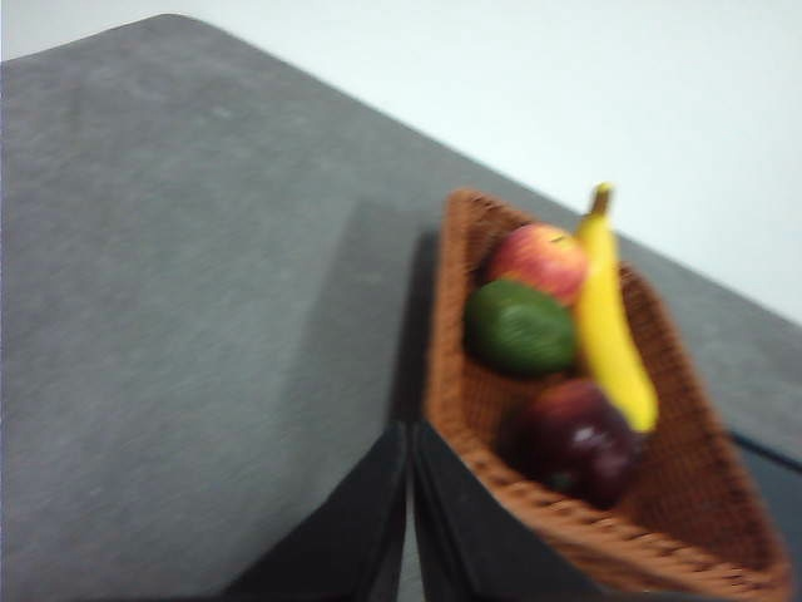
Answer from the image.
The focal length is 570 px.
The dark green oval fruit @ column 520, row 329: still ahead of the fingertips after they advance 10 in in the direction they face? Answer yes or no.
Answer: No.
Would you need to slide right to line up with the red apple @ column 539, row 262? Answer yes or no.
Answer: Yes.
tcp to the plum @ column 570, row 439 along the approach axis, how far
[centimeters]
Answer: 13.9
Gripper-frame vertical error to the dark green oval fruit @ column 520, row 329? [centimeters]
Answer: 6.5 down
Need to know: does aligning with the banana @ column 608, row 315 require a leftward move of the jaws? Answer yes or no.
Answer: No.
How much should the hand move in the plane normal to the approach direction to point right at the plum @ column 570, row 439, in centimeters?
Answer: 7.9 right, then 9.4 down
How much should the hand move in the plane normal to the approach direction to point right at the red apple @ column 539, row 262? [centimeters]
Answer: 8.8 right, then 4.1 down
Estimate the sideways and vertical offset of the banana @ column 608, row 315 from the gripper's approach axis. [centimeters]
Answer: 13.9 right, then 8.0 down
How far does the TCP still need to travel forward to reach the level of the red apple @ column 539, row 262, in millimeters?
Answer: 271
